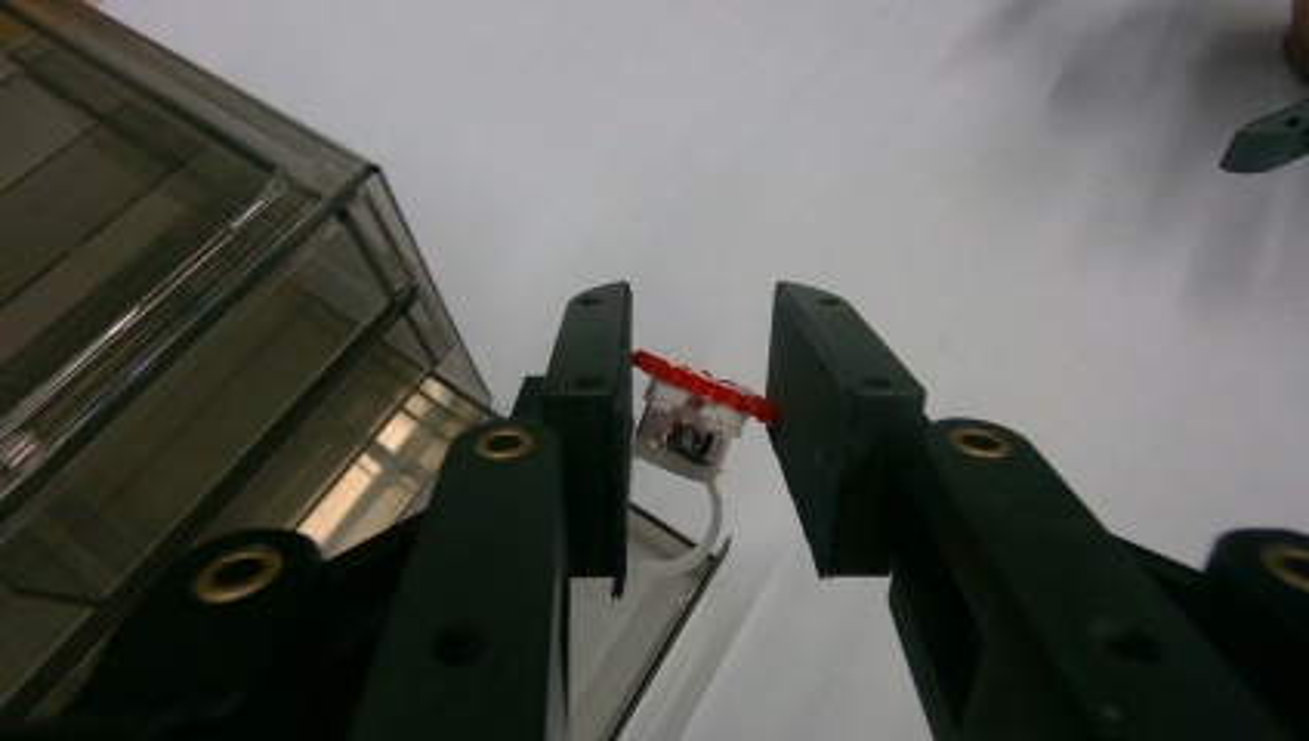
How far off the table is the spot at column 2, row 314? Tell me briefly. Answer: Its height is 0.9 inches.
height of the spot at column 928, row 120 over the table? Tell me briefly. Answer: Its height is 0.0 inches.
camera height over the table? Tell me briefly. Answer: The camera is at 7.6 inches.
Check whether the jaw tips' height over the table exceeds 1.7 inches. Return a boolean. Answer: true
